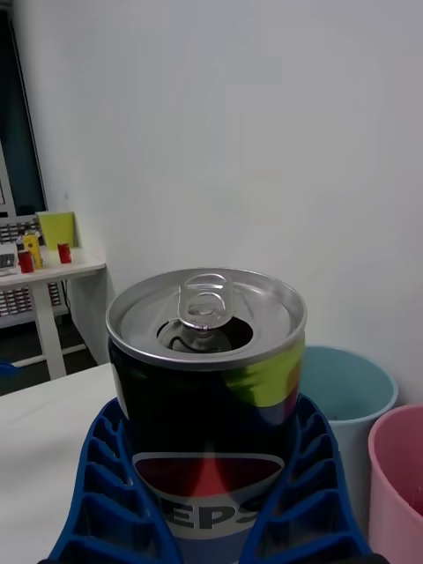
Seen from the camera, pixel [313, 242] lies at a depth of 498 mm.
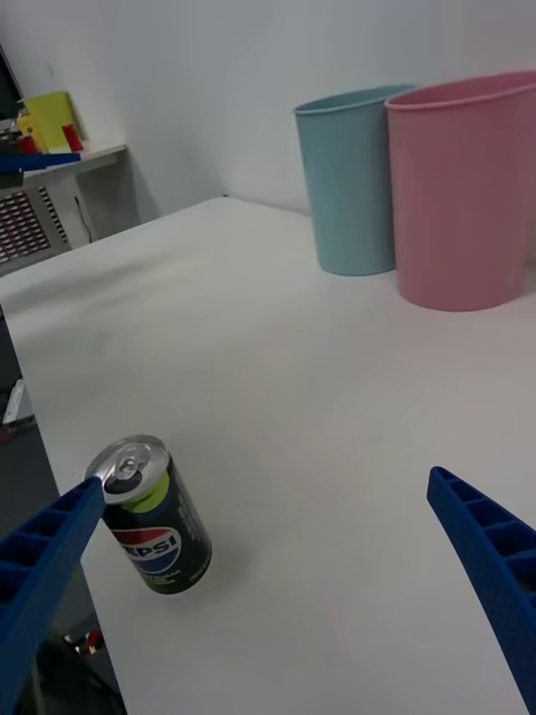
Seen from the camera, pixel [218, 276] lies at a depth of 732 mm.
